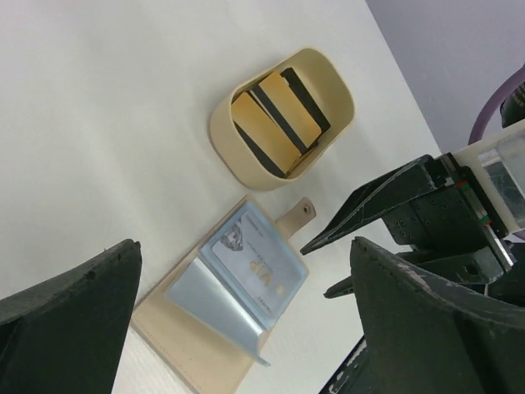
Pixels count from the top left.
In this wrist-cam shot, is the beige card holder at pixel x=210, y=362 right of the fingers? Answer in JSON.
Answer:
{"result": false}
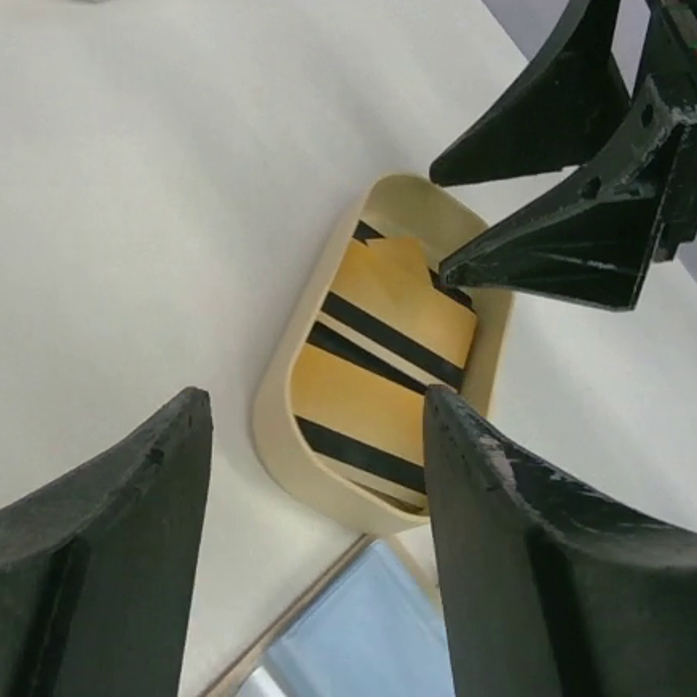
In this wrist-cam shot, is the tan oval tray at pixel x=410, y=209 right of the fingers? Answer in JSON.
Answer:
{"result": true}
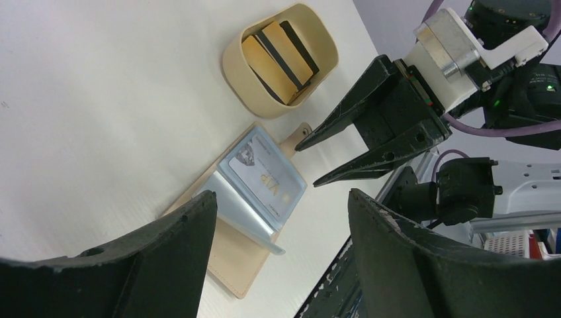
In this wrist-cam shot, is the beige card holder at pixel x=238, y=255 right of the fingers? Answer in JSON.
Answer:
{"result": false}
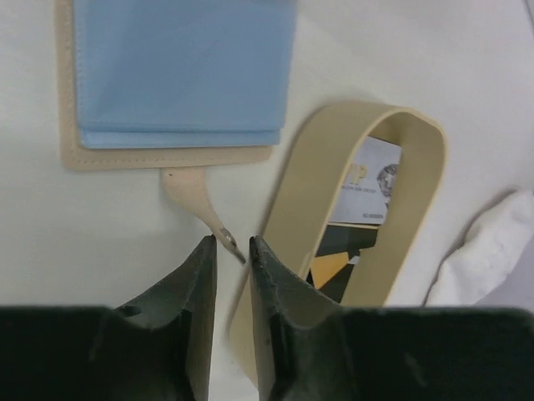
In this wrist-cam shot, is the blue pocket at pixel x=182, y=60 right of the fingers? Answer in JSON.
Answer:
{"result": false}
